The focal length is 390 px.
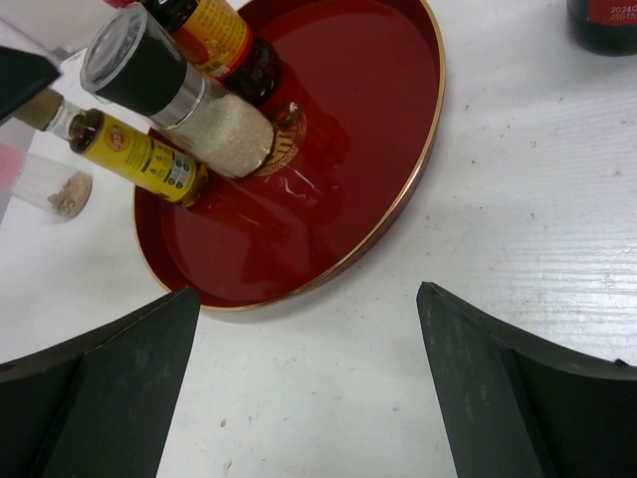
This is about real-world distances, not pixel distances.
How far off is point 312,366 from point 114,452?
0.565 feet

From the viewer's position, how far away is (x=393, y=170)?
0.259 meters

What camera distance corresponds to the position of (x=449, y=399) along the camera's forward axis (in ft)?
0.371

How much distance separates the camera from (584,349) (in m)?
0.182

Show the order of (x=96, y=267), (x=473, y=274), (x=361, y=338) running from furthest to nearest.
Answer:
1. (x=96, y=267)
2. (x=361, y=338)
3. (x=473, y=274)

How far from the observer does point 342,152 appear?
0.943 ft

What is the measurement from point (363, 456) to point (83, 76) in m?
0.287

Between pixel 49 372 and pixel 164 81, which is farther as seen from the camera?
pixel 164 81

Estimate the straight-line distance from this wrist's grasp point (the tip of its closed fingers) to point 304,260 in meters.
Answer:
0.125

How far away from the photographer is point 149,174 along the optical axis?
1.030 feet

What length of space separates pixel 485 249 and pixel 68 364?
0.666ft

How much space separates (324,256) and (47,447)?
0.207 metres

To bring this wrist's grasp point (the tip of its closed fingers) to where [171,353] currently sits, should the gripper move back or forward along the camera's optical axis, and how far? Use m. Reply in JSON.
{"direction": "back", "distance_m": 0.029}

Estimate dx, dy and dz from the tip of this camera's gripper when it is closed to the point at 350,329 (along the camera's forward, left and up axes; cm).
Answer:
(9.7, -2.4, -3.5)

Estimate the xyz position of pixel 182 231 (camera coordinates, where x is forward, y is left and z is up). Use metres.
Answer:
(0.356, 0.125, 0.010)

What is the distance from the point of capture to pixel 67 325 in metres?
0.414

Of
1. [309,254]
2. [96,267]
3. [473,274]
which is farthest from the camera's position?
[96,267]

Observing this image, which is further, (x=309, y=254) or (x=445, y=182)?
(x=309, y=254)

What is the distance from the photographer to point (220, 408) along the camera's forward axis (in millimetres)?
278

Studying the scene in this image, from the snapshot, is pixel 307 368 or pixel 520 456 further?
pixel 307 368

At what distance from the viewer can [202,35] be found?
0.287 metres

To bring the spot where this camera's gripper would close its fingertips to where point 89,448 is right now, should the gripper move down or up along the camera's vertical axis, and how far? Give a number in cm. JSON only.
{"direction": "down", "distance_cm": 2.3}

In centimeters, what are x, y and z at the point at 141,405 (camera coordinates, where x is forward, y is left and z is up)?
(10.1, 4.7, -4.3)

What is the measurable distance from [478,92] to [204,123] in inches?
7.36

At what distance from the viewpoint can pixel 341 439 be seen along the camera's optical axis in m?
0.228

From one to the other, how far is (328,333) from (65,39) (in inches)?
30.09

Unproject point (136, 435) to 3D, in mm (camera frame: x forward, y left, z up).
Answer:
(98, 46, -49)
